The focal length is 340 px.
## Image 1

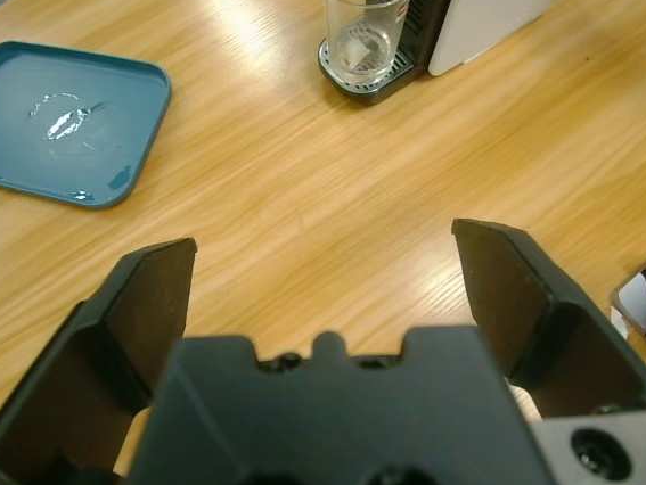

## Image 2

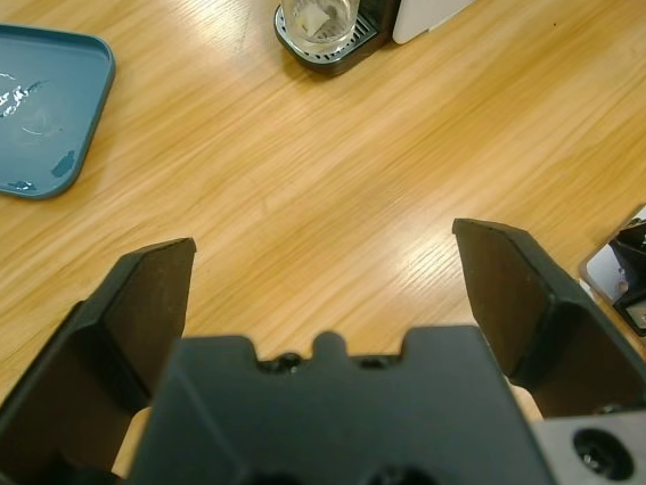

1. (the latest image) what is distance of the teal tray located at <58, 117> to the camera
32.2 cm.
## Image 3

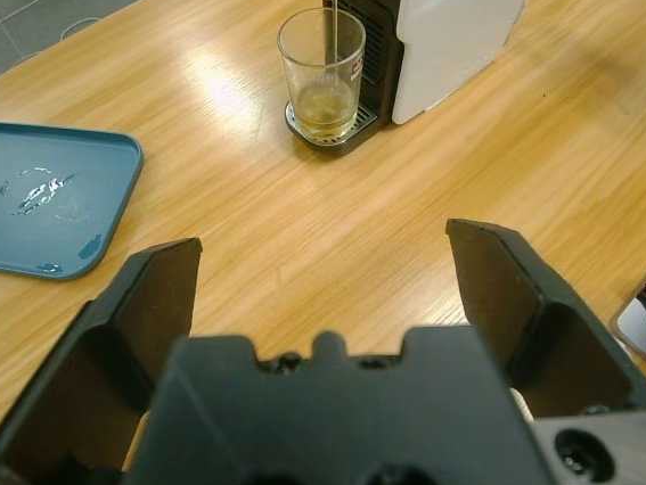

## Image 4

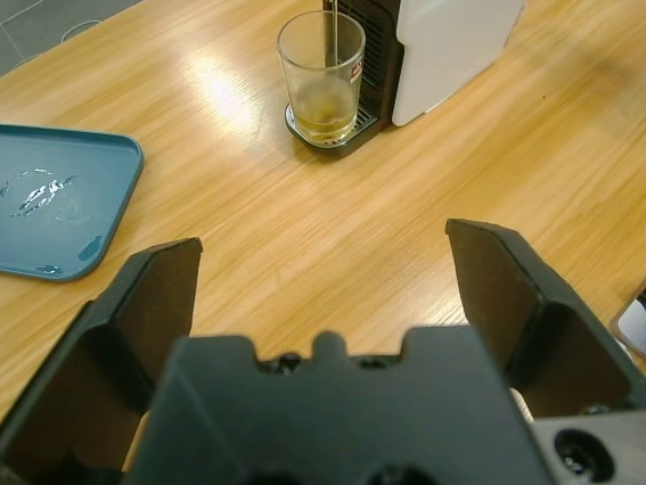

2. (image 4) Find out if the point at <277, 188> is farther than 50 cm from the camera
No.
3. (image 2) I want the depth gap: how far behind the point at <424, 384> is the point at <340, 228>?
26.0 cm.
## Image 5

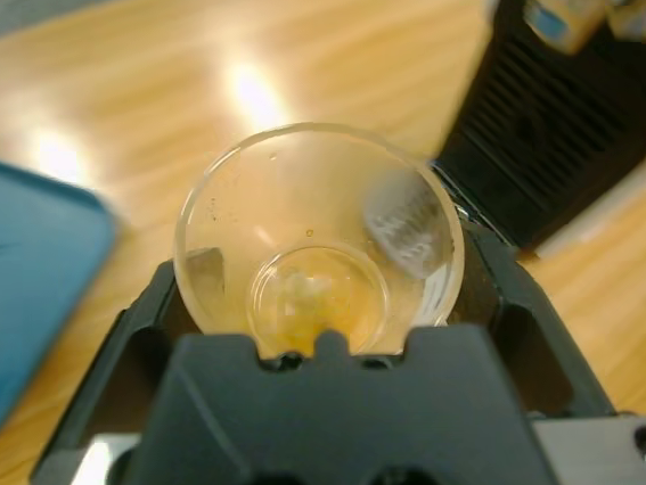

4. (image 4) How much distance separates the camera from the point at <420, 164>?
36.4 cm.
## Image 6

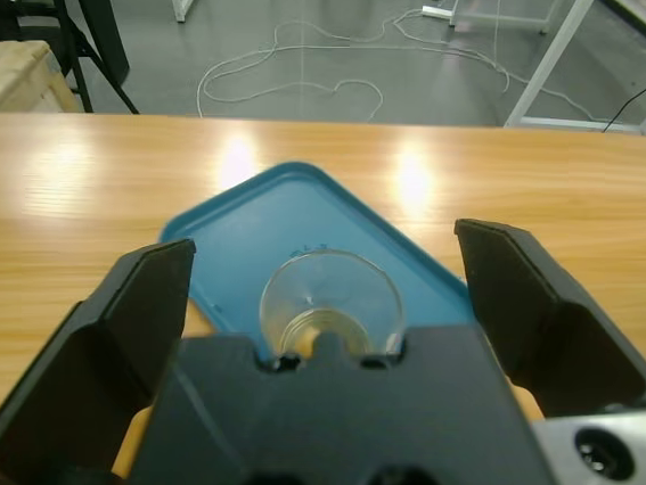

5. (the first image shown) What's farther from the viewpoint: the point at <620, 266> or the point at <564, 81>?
The point at <564, 81>.
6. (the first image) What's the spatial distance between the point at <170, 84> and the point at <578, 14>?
47.1 cm.
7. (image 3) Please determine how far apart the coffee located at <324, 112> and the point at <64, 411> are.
30.5 cm.
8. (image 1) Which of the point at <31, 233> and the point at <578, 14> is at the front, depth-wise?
The point at <31, 233>.
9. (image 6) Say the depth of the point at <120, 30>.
212.4 cm.
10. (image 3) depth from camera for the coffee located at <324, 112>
32.1 cm.
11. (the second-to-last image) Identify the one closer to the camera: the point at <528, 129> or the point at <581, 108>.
The point at <581, 108>.
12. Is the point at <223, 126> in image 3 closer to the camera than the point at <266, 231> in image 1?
No.
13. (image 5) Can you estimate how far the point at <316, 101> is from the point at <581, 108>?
19.7 cm.
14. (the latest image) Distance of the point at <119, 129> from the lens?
37.6 cm.
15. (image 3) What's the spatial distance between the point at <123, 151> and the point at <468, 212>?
37.1 cm.
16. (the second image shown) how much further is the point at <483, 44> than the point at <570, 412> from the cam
29.2 cm.
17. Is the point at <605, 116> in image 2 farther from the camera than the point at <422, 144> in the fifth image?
Yes.
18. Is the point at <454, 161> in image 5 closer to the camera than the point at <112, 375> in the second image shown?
No.
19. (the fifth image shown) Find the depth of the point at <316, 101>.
29.2 cm.
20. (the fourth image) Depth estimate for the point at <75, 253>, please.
32.6 cm.
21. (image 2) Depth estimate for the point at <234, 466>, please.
4.0 cm.
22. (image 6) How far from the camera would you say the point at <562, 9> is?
274.5 cm.
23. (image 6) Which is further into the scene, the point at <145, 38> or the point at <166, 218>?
The point at <145, 38>.
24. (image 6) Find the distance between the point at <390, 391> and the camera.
4.8 cm.
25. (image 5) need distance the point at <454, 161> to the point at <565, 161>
6.9 cm.
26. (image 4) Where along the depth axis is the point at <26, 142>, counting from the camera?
38.7 cm.
